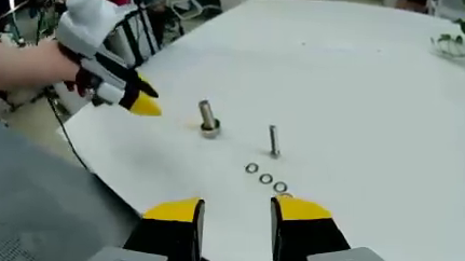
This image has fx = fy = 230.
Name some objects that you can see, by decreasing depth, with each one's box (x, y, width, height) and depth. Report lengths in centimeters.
metal bolt: [199, 100, 17, 30], 36.4 cm
metal bolt: [269, 125, 12, 34], 32.9 cm

